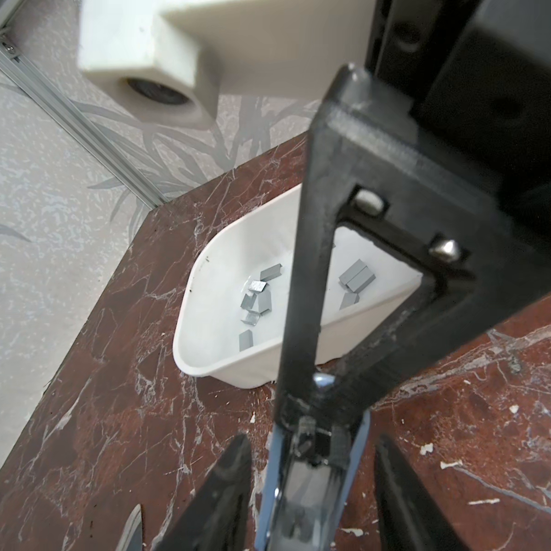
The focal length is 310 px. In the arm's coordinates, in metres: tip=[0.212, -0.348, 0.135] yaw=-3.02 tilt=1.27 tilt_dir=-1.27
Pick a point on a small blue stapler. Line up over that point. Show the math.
Small blue stapler: pixel (309, 491)
Spot straight below the gripper: (309, 452)
Error right in the image ≈ 0.002 m
Error up in the image ≈ -0.010 m
Image right, in the arm's axes = (cos(yaw), sin(yaw)) = (cos(-3.02), sin(-3.02)) = (-0.993, -0.121)
Image up, in the arm's axes = (-sin(yaw), cos(yaw)) = (0.121, -0.993)
Move = error right × image right + error up × image up = 0.002 × (-0.993, -0.121) + (-0.010) × (0.121, -0.993) = (-0.003, 0.010) m
Goal = tip + move = (0.212, -0.348) + (-0.003, 0.010) = (0.209, -0.338) m
Distance to move = √((-0.003)² + 0.010²) = 0.010 m
Already lined up (within 0.02 m)? 0.010 < 0.02, so yes
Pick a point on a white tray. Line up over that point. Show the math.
White tray: pixel (255, 374)
Spot straight below the gripper: (309, 452)
Error right in the image ≈ -0.101 m
Error up in the image ≈ 0.088 m
Image right, in the arm's axes = (cos(yaw), sin(yaw)) = (cos(-3.02), sin(-3.02)) = (-0.993, -0.121)
Image up, in the arm's axes = (-sin(yaw), cos(yaw)) = (0.121, -0.993)
Move = error right × image right + error up × image up = -0.101 × (-0.993, -0.121) + 0.088 × (0.121, -0.993) = (0.111, -0.075) m
Goal = tip + move = (0.212, -0.348) + (0.111, -0.075) = (0.323, -0.423) m
Distance to move = √(0.111² + (-0.075)²) = 0.134 m
Already lined up (within 0.02 m)? 0.134 ≥ 0.02, so no
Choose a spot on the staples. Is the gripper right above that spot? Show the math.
Staples: pixel (258, 298)
Spot straight below the gripper: (309, 452)
Error right in the image ≈ -0.128 m
Error up in the image ≈ 0.188 m
Image right, in the arm's axes = (cos(yaw), sin(yaw)) = (cos(-3.02), sin(-3.02)) = (-0.993, -0.121)
Image up, in the arm's axes = (-sin(yaw), cos(yaw)) = (0.121, -0.993)
Move = error right × image right + error up × image up = -0.128 × (-0.993, -0.121) + 0.188 × (0.121, -0.993) = (0.150, -0.171) m
Goal = tip + move = (0.212, -0.348) + (0.150, -0.171) = (0.362, -0.519) m
Distance to move = √(0.150² + (-0.171)²) = 0.227 m
Lined up (within 0.02 m)? 0.227 ≥ 0.02, so no
